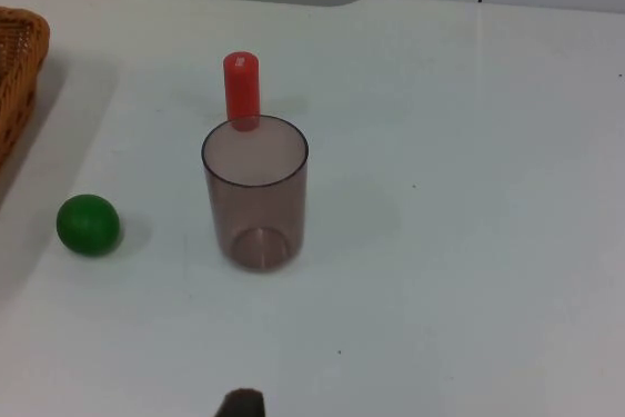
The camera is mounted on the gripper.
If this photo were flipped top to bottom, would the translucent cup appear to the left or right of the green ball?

Right

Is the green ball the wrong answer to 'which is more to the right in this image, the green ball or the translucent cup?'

Yes

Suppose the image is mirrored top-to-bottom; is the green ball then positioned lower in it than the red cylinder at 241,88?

No

